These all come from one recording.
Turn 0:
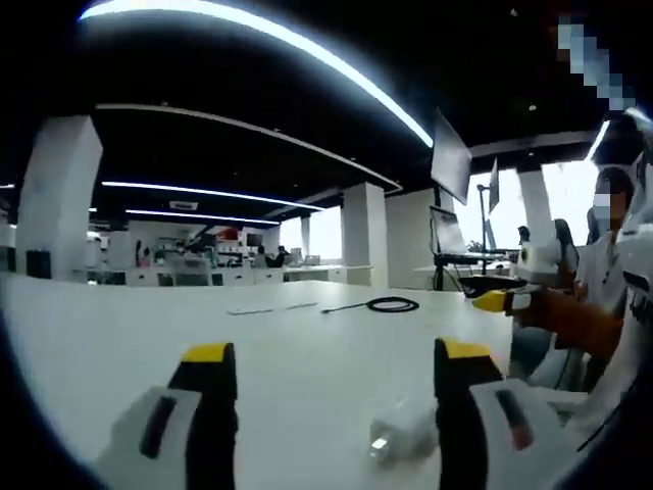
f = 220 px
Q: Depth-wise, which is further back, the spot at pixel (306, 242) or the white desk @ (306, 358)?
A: The spot at pixel (306, 242).
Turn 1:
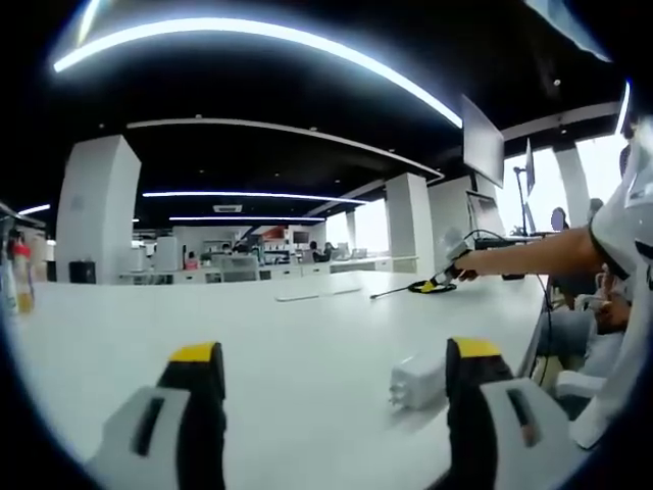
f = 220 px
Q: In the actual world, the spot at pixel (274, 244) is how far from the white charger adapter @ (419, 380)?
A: Approx. 21.6 ft.
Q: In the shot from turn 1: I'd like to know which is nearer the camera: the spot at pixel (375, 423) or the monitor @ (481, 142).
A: The spot at pixel (375, 423).
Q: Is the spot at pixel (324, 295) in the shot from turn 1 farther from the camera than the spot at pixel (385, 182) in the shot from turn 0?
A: Nope.
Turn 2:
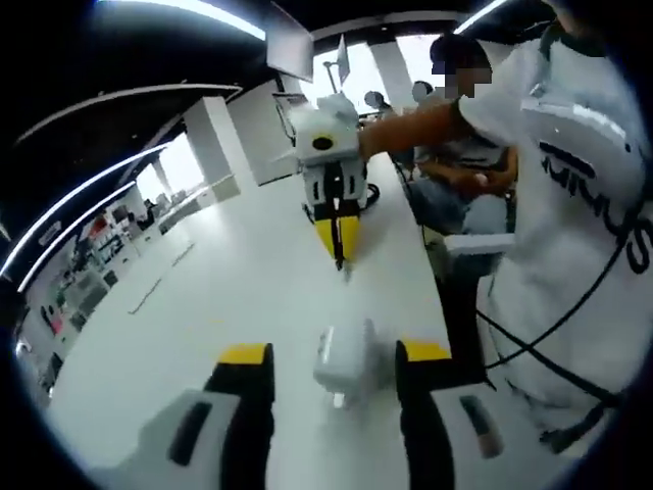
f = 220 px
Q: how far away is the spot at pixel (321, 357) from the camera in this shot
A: Approx. 0.4 ft.
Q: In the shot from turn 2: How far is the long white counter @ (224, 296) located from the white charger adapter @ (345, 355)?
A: Approx. 0.8 ft.
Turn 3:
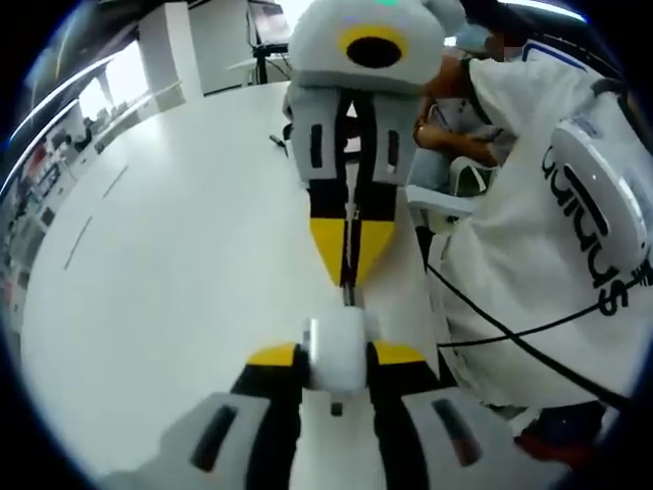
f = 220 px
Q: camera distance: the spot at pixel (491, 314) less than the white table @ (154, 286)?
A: Nope.
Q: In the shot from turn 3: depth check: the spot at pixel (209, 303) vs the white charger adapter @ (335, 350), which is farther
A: The spot at pixel (209, 303).
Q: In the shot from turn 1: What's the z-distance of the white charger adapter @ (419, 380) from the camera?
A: Approx. 0.4 ft.
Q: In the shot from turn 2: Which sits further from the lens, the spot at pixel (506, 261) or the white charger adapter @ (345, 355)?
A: The spot at pixel (506, 261).
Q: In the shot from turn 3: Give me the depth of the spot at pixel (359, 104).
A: Approx. 0.4 ft.
